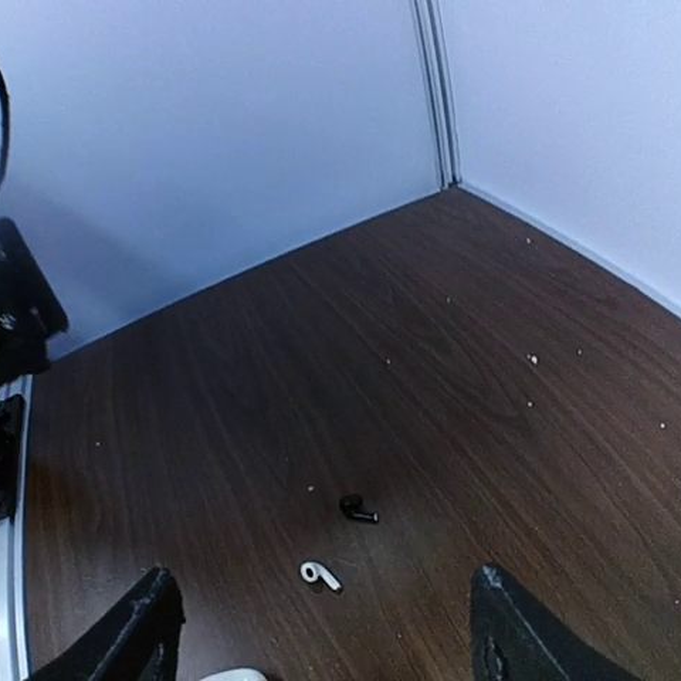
As seen in the frame, on which horizontal side of the fingertips is the black earbud located at [349, 504]?
right
Would the gripper fingertips be able to reach the white earbud located at [312, 571] by moving at most 0.37 m in a straight line? (yes/no)
Yes
